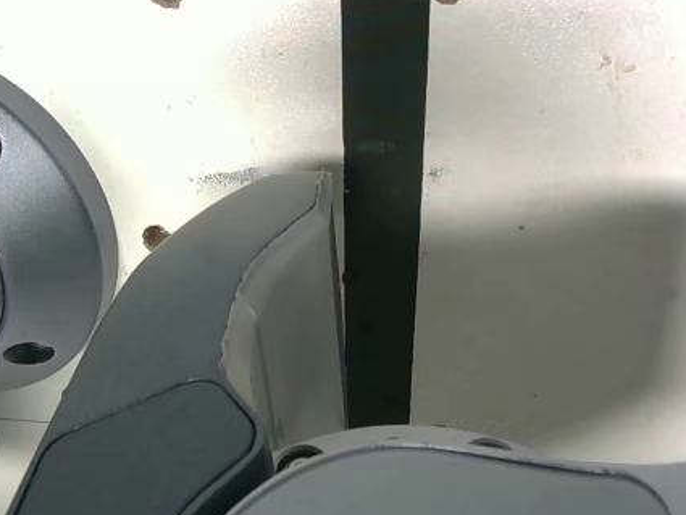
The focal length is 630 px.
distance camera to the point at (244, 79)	15 cm
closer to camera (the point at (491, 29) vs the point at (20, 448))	the point at (491, 29)
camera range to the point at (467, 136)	15 cm
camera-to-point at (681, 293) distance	17 cm
